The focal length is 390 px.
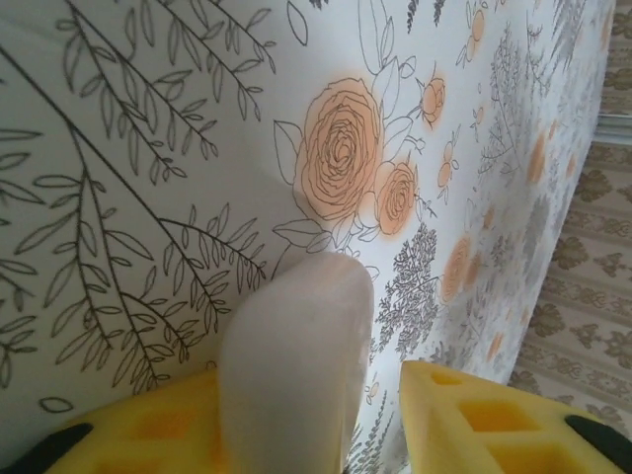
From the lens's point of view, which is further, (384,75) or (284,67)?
(384,75)

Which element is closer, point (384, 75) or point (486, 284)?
point (384, 75)

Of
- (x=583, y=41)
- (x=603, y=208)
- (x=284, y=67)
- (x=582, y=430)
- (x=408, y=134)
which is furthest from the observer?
(x=603, y=208)

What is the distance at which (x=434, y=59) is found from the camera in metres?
0.135

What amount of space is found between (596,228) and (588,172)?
118 mm

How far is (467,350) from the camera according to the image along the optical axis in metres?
0.325

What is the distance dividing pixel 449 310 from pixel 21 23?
240 millimetres

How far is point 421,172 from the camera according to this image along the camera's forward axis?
151mm

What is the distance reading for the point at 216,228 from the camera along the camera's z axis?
0.260 ft

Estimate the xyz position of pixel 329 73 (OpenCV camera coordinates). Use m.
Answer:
(0.002, -0.040, 0.093)

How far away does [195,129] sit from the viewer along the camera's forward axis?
6.9 cm

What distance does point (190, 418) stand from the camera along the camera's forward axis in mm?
68

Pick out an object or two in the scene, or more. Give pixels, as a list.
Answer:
- charging case (297, 366)

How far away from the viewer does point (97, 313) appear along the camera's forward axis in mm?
64

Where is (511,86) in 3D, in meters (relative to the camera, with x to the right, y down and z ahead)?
(0.108, -0.086, 0.216)

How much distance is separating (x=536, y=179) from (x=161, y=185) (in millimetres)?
384

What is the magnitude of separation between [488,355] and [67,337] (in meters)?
0.444

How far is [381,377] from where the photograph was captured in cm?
18.0
